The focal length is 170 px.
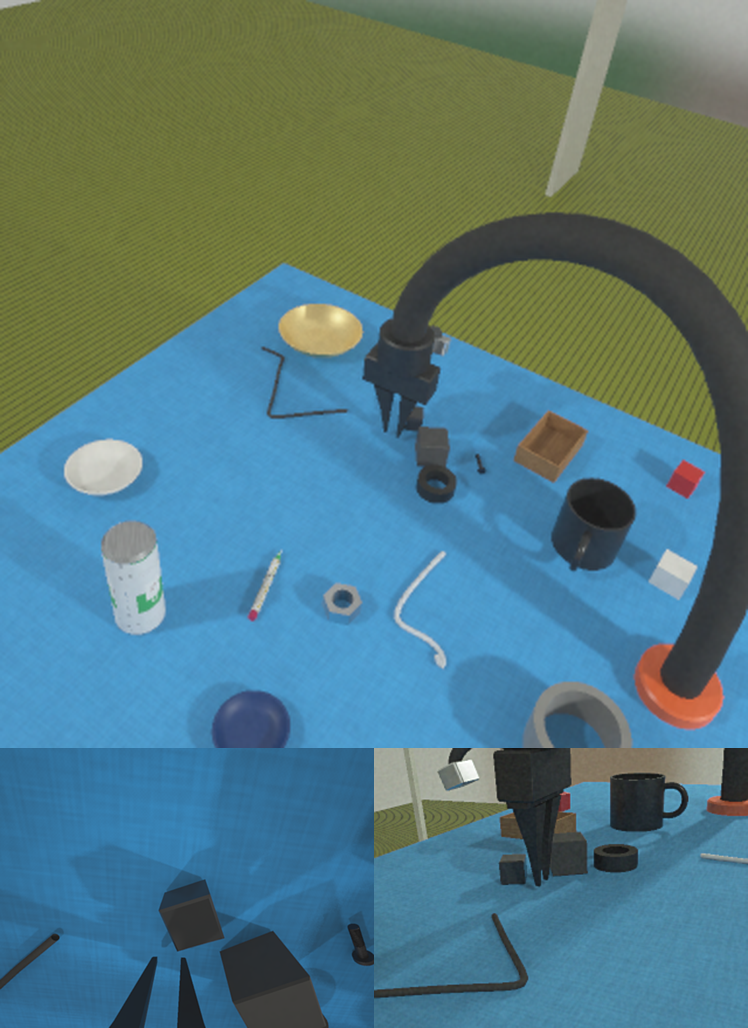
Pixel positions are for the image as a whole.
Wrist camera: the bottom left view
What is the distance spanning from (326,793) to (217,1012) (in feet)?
0.579

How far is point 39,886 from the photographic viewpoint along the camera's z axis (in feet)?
0.357

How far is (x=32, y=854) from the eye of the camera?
4.01 inches

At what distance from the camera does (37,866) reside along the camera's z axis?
0.104 metres

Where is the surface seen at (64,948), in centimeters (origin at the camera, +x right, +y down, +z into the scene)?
(-9.0, 4.5, 12.6)

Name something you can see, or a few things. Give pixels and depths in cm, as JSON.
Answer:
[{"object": "bolt", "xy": [360, 947], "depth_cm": 11.4}, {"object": "cube", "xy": [190, 916], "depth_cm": 8.5}, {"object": "block", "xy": [270, 985], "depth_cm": 8.7}]

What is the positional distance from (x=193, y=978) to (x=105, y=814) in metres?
0.130

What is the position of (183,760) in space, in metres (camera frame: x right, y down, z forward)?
(-0.002, -0.064, 0.085)

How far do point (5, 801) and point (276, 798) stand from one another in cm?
14.6

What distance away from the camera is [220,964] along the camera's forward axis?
0.130 metres

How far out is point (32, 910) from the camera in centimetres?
11.5

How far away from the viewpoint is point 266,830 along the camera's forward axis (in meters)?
0.097

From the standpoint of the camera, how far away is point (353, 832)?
0.097 m

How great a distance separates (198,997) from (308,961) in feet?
0.297

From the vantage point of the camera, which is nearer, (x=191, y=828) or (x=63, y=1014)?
(x=191, y=828)

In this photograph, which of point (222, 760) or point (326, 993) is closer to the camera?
point (222, 760)

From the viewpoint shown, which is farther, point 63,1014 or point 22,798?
point 63,1014

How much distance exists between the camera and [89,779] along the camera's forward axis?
8.8 cm
